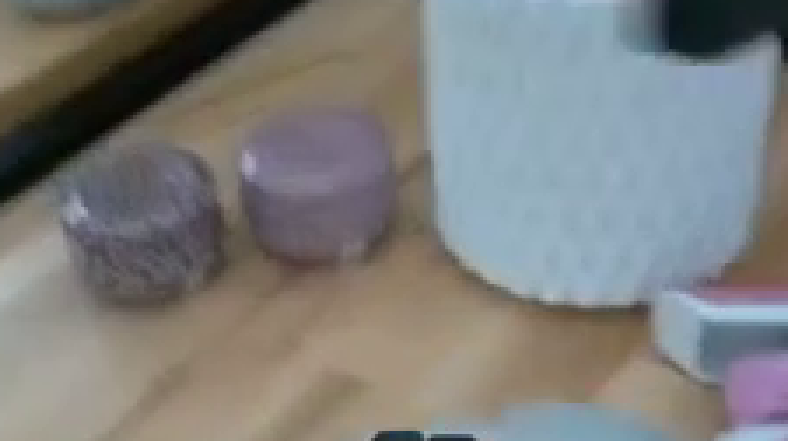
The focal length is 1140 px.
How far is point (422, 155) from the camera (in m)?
0.502
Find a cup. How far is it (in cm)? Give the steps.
Location: (590, 92)
Endpoints: (423, 89), (780, 71)
Span in pixels = √((780 − 423)² + (89 − 71)²) = 357 px
Real span ≈ 11.6 cm
Depth = focal length × real span ÷ span in pixels = 1140 × 11.6 ÷ 357 = 37.0 cm
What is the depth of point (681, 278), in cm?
39.2
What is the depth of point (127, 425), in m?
0.385
